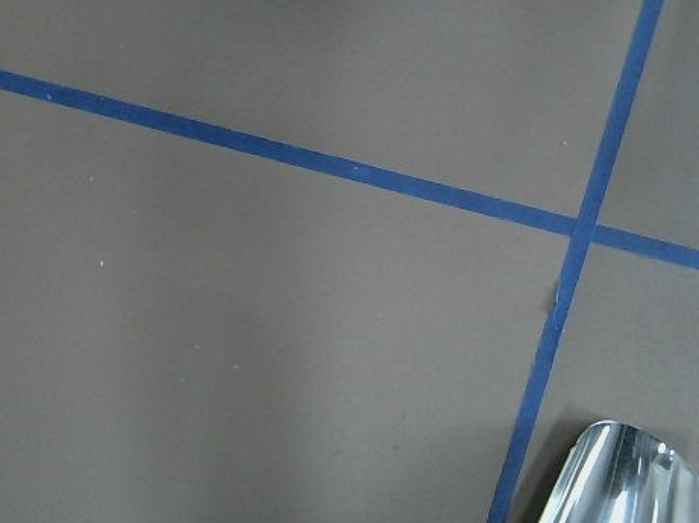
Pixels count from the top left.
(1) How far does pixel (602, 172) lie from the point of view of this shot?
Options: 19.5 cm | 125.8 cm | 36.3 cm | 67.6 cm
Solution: 36.3 cm
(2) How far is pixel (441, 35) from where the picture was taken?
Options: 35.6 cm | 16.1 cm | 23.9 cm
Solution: 35.6 cm
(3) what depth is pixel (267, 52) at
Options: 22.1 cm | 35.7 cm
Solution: 35.7 cm
